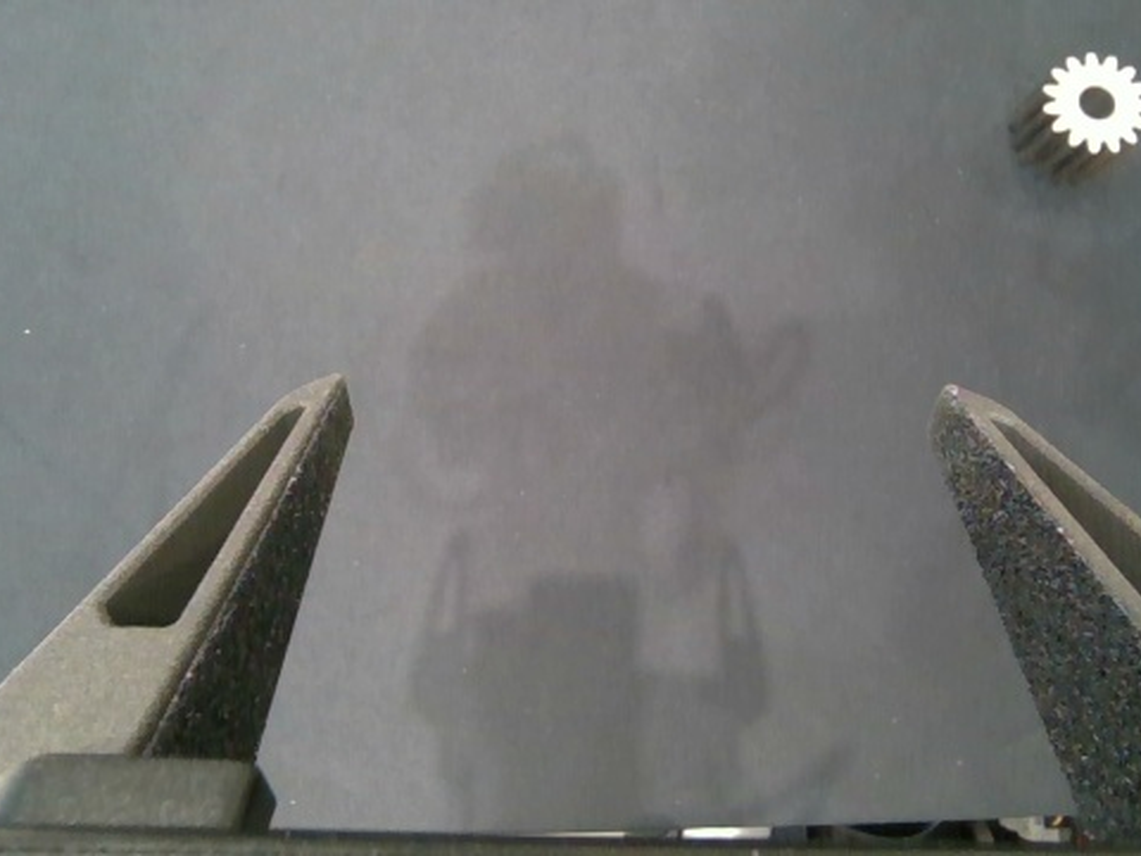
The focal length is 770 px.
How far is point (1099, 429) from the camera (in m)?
0.307
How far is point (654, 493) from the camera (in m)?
0.300
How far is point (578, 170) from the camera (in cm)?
32.1
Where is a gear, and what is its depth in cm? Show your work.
Position in the image: (1078, 127)
Edge pixels: (1046, 86), (1122, 151)
Apparent size = √((1122 − 1046)² + (151 − 86)²) = 100 px
Actual size ≈ 3.9 cm
Distance from the camera = focal length × actual size ÷ apparent size = 770 × 3.9 ÷ 100 = 30.0 cm
